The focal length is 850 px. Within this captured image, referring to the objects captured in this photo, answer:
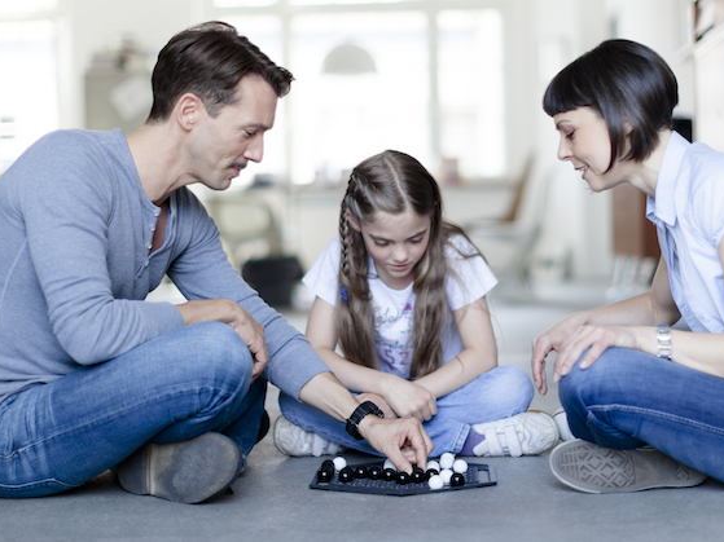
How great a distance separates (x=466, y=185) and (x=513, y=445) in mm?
6901

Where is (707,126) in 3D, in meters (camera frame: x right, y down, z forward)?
(1.24, -0.52, 2.99)

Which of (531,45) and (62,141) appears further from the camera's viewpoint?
(531,45)

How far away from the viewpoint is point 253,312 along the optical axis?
1730 millimetres

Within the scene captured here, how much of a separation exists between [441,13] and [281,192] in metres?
3.13

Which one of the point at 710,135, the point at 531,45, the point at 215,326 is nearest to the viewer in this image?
the point at 215,326

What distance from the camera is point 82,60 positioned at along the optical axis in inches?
339

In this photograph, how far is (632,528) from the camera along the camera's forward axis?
1.23 m

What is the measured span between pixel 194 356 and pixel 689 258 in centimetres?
82

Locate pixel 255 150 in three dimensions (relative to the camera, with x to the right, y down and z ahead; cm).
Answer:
(-19, -22, 156)

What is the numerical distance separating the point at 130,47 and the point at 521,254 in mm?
4198

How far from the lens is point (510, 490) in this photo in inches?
58.3

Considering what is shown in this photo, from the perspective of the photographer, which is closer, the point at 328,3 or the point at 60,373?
the point at 60,373

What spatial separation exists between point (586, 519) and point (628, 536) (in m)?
0.10

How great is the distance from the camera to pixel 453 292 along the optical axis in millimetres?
1835

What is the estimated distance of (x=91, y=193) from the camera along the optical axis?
54.8 inches

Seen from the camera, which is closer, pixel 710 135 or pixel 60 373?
pixel 60 373

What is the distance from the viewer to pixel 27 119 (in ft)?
28.6

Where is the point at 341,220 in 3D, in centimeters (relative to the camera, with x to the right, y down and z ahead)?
(-4, -11, 184)

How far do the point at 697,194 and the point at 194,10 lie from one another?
8092mm

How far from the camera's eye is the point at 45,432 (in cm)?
141

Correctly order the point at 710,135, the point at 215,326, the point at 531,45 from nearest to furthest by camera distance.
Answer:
the point at 215,326, the point at 710,135, the point at 531,45

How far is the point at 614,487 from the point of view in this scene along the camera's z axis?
1.44 meters
